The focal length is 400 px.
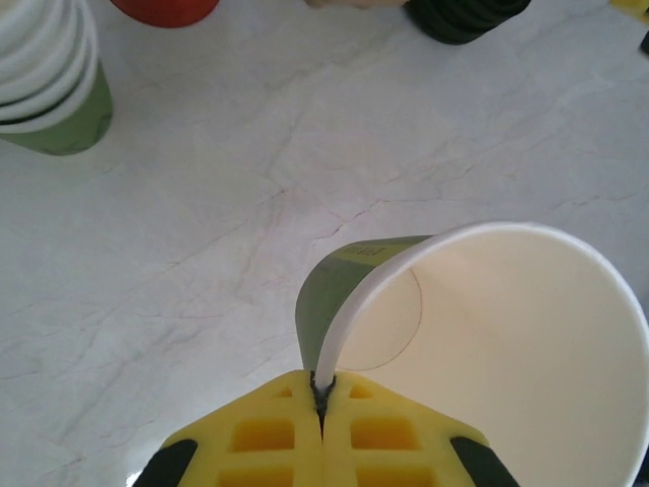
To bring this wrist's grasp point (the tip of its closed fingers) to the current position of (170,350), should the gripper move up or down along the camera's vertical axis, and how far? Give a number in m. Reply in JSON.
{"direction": "down", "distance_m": 0.042}

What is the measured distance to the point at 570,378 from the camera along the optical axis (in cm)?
11.9

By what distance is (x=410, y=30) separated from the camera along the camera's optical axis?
34.9 centimetres

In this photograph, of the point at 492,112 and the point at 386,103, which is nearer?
the point at 386,103

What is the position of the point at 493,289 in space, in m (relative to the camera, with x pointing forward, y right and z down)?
(0.139, 0.061, 0.016)

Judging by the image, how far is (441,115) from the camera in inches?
14.08

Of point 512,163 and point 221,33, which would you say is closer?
point 221,33

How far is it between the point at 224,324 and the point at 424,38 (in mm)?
300

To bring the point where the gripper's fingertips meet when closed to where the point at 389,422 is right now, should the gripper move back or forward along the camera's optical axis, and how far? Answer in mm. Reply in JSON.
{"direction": "back", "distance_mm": 23}

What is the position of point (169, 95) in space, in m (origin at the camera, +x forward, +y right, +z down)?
(0.290, -0.109, -0.109)

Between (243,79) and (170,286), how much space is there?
0.166 m

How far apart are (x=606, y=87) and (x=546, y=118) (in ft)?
0.303

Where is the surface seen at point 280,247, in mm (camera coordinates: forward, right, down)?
(313, -30, 2)

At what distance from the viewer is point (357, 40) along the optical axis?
0.334 m

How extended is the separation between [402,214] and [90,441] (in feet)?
0.953

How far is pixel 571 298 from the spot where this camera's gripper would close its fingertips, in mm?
77

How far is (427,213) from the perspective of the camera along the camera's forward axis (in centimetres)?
35.2

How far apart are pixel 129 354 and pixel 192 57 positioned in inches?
8.73

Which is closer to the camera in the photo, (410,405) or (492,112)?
(410,405)

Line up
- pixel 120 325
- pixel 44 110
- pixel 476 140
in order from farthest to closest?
pixel 476 140 > pixel 120 325 > pixel 44 110

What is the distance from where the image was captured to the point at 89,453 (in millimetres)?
272

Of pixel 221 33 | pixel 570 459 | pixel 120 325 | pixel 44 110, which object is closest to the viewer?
pixel 570 459

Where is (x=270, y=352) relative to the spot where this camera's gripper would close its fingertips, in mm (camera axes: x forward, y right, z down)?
(217, -39, 49)

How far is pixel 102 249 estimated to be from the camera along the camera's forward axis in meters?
0.276

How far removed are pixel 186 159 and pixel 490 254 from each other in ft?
0.777

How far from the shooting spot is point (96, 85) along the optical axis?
20.0cm

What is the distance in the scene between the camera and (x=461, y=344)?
0.523 feet
